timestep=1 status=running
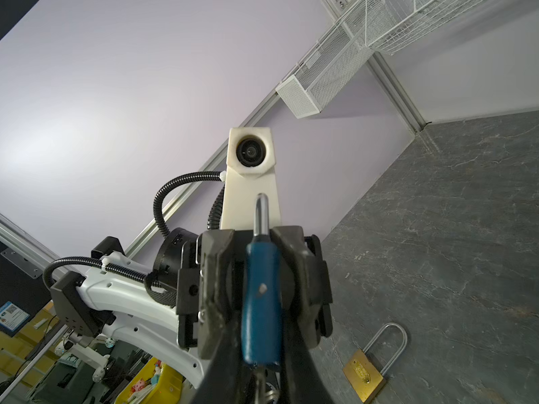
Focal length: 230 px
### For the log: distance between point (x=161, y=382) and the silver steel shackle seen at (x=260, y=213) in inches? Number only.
32

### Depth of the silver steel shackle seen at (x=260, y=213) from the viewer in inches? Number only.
4

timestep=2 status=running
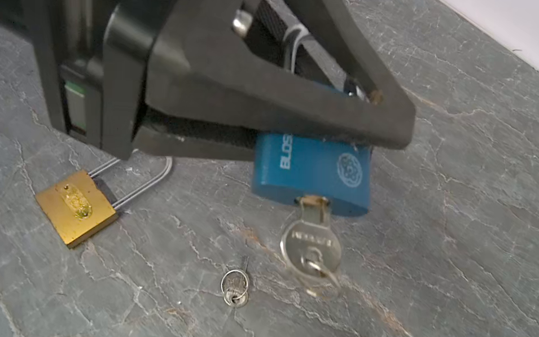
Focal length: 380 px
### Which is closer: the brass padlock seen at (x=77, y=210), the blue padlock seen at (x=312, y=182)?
blue padlock

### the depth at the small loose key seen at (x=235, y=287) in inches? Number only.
12

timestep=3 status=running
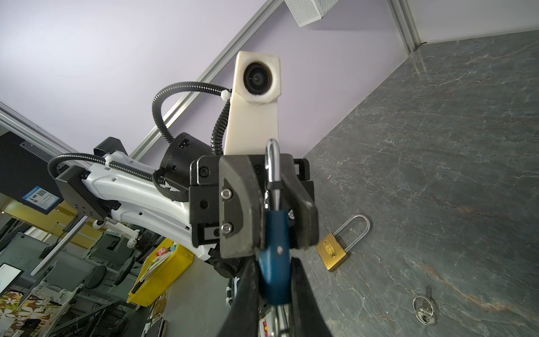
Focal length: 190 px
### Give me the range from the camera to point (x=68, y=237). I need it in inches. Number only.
26

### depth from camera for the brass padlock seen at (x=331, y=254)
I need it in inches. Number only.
14

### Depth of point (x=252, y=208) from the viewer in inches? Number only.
3

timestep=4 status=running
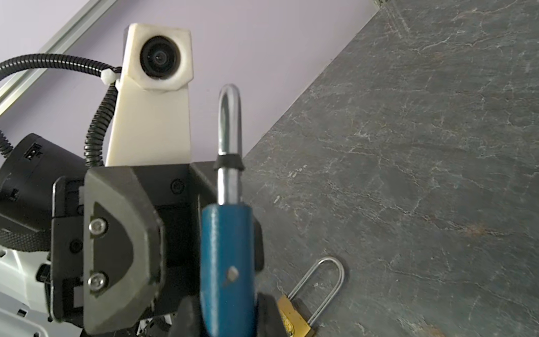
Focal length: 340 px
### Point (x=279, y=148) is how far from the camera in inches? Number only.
26

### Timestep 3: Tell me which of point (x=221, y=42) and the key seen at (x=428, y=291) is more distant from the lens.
point (x=221, y=42)

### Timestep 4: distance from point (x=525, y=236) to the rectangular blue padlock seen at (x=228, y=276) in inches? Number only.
14

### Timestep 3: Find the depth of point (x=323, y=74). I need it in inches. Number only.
25

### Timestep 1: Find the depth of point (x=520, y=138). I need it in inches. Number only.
18

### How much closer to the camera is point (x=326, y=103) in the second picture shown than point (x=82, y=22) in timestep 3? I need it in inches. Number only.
15

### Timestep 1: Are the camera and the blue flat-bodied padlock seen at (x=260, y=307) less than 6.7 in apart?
yes

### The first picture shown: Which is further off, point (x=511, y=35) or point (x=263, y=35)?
point (x=263, y=35)

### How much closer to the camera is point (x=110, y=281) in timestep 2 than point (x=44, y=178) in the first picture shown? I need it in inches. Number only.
10

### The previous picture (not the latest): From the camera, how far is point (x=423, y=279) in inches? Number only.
10

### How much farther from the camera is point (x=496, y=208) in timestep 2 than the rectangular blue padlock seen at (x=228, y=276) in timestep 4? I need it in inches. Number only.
12

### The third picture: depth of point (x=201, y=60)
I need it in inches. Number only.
22

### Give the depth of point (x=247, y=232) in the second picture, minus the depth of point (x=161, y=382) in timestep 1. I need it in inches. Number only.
-12

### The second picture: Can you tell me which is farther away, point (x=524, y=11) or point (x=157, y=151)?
point (x=524, y=11)

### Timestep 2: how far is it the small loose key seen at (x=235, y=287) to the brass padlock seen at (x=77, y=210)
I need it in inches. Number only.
6

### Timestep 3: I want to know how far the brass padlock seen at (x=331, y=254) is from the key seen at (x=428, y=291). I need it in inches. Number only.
6

